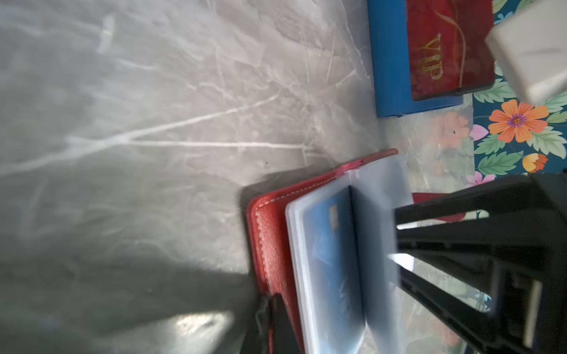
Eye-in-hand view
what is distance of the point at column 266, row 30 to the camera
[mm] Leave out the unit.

96

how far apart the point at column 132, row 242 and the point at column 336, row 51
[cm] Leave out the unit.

13.3

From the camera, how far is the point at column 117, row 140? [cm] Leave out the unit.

6.0

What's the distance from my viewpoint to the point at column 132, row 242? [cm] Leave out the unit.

6.2

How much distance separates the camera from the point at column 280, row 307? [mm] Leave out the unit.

82

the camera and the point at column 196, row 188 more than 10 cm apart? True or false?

False

